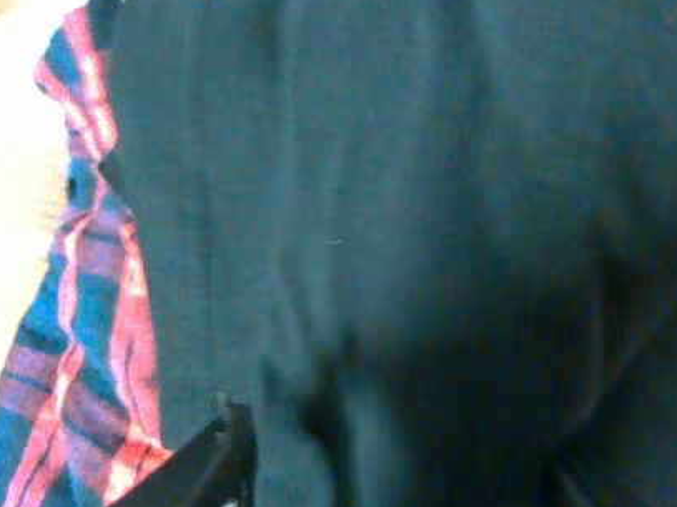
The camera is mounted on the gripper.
Q: How far from the camera would you say the point at (14, 438) is?
A: 25 cm.
Q: How far from the camera would you say the point at (188, 459) is?
A: 7 cm.
Q: How far from the camera would you say the point at (32, 476) is?
A: 24 cm.
Q: How far from the camera would you say the point at (52, 444) is?
A: 23 cm.
Q: How far from the camera would you say the point at (210, 452) is?
A: 8 cm.
